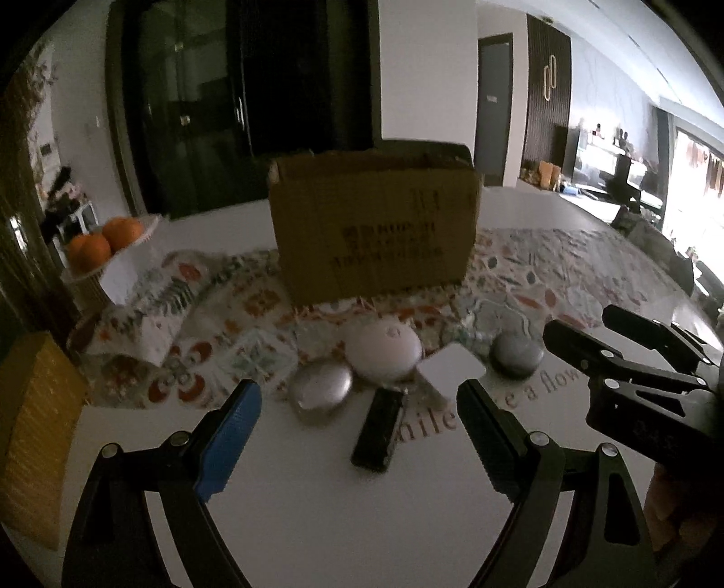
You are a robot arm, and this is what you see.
what depth is the white square block at pixel (452,373) at
Give it in cm. Round it. Don't use digits.
twenty-two centimetres

Distance between the black bar at pixel (379,429) and the cardboard box at pixel (375,226) please
Give it in cm. Round it. Don't use digits.
nineteen centimetres

Give the depth of the black bar at pixel (379,429) relative to the camera. Give it in cm. Round it. Don't use digits.
nineteen centimetres

